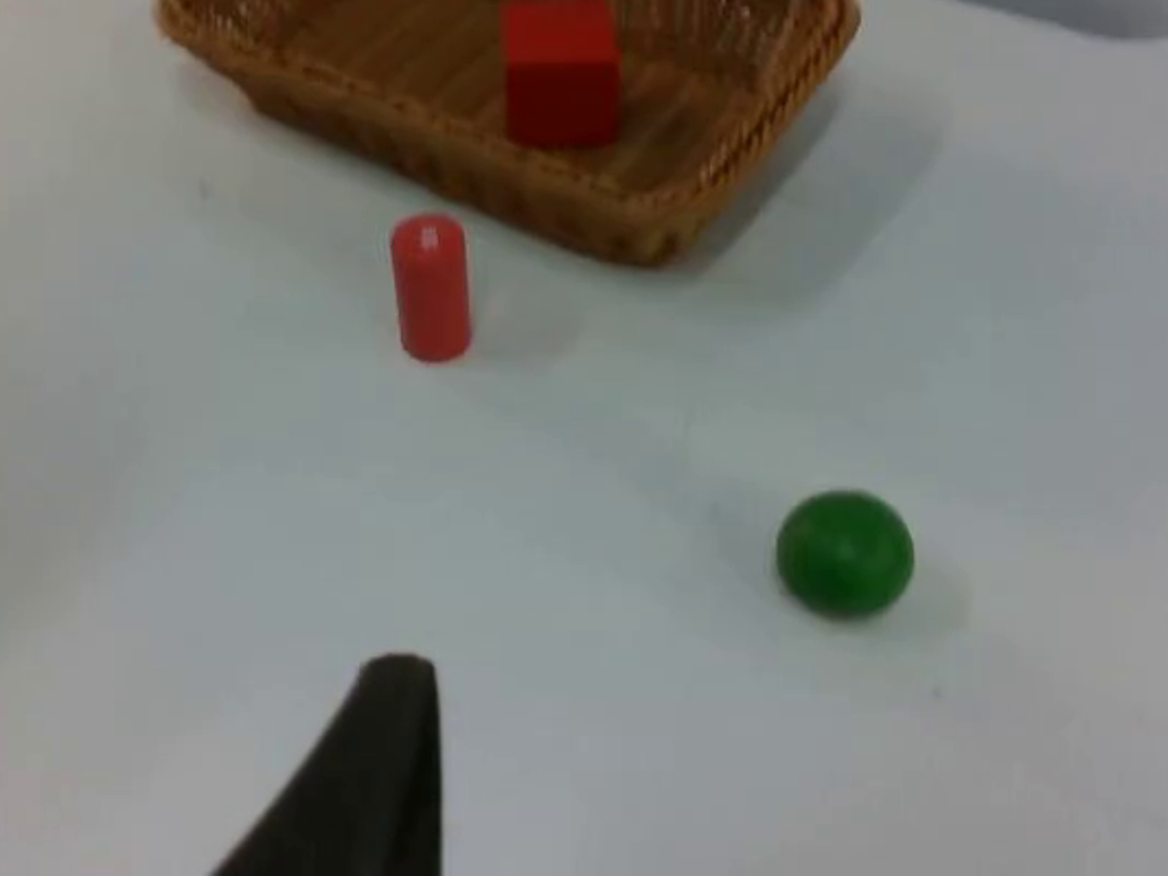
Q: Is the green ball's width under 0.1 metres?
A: yes
